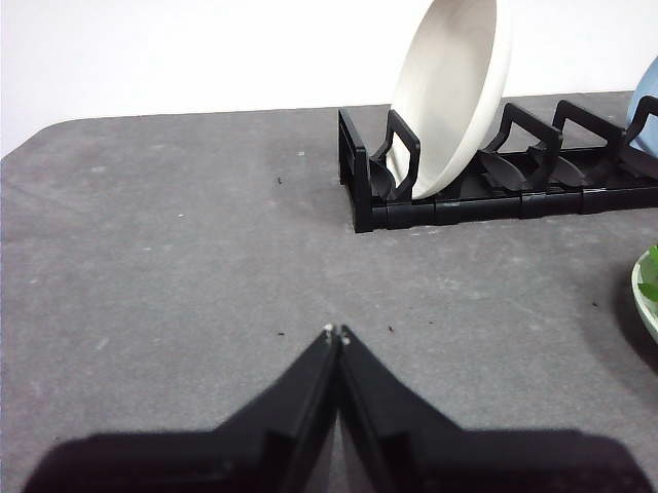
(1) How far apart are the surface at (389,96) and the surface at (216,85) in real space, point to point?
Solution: approx. 26.7 cm
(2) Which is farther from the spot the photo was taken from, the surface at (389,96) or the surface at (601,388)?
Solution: the surface at (389,96)
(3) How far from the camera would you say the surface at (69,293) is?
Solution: approx. 34.3 cm
